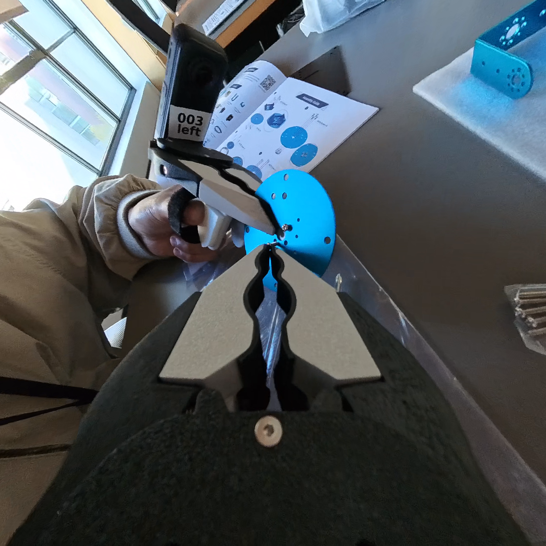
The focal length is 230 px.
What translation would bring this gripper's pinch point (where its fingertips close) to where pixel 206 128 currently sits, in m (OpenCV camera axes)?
(-0.068, -0.133, 0.083)

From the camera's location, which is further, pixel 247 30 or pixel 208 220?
pixel 247 30

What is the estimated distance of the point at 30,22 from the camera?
2.514 m

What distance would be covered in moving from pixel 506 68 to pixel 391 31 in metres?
0.200

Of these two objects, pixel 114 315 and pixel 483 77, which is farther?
pixel 114 315

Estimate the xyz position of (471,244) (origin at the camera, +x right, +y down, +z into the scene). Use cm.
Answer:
(13.2, -1.9, 15.3)

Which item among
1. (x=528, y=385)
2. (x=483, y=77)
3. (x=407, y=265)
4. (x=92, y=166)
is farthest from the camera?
(x=92, y=166)

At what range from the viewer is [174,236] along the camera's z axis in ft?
0.782

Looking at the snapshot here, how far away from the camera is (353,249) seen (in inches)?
7.65

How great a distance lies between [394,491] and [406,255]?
0.160 m

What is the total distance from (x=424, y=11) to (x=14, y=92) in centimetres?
327.8

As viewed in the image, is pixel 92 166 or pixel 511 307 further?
pixel 92 166

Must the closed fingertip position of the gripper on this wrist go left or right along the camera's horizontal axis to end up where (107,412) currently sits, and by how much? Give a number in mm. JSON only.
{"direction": "left", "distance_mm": 40}

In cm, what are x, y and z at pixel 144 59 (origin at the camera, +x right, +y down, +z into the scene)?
(-196.2, -326.6, 350.1)

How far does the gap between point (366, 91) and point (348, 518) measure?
355mm

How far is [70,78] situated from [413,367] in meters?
4.172

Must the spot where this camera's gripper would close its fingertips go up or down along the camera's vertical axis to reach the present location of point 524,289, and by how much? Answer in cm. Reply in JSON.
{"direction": "down", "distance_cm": 2.4}

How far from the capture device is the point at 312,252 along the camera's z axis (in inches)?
5.39

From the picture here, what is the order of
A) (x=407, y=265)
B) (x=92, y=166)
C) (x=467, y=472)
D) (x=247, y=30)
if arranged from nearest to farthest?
(x=467, y=472) < (x=407, y=265) < (x=247, y=30) < (x=92, y=166)

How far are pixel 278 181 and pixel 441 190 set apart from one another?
13.0cm

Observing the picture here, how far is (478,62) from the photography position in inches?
7.46

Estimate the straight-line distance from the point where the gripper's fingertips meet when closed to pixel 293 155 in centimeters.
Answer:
19.1

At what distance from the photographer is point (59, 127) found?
2.279 metres

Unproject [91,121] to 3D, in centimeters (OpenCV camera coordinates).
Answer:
(-213.4, -177.6, 269.2)

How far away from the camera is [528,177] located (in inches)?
5.98

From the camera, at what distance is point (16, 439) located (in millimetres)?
225

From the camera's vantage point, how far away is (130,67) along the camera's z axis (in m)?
3.553
